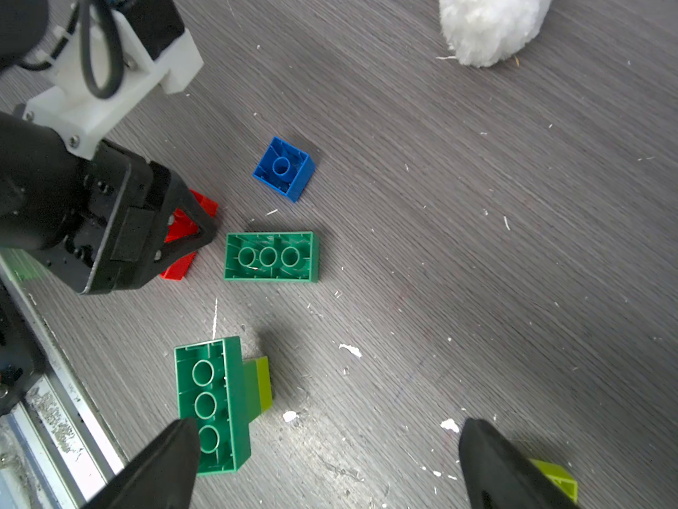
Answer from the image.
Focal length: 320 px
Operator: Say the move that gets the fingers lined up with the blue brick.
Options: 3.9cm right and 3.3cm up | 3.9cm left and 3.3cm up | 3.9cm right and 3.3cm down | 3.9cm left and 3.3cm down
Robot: 3.9cm left and 3.3cm up
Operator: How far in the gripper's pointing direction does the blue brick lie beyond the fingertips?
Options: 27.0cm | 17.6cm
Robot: 17.6cm
